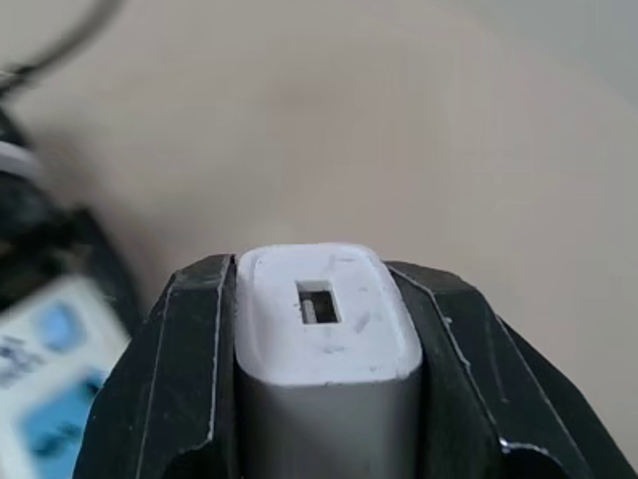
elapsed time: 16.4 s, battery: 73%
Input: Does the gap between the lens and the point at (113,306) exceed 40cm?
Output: No.
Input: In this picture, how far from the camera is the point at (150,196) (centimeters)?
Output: 28.9cm.
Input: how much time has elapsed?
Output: 16.4 seconds
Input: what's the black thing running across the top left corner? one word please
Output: cable
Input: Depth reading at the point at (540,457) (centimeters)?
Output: 6.2cm.
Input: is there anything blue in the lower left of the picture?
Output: yes, there are some blue patches down there.
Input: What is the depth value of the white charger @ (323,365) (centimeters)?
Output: 7.2cm.
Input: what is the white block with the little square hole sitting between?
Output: two black gripper fingers
